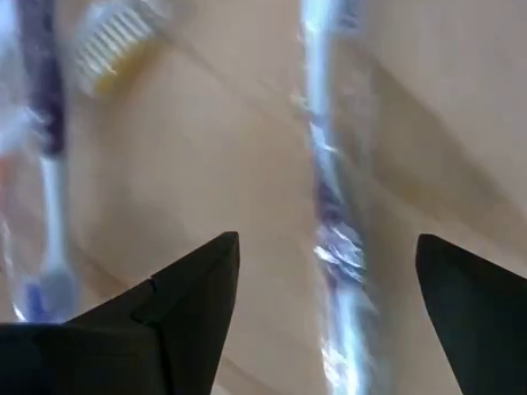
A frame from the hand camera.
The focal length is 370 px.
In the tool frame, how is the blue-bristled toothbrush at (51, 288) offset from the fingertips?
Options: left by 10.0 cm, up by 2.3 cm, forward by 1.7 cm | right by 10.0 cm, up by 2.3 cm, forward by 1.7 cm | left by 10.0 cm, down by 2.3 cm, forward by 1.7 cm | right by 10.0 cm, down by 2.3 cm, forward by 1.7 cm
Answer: left by 10.0 cm, down by 2.3 cm, forward by 1.7 cm
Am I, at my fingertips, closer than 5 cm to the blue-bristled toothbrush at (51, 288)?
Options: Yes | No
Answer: No
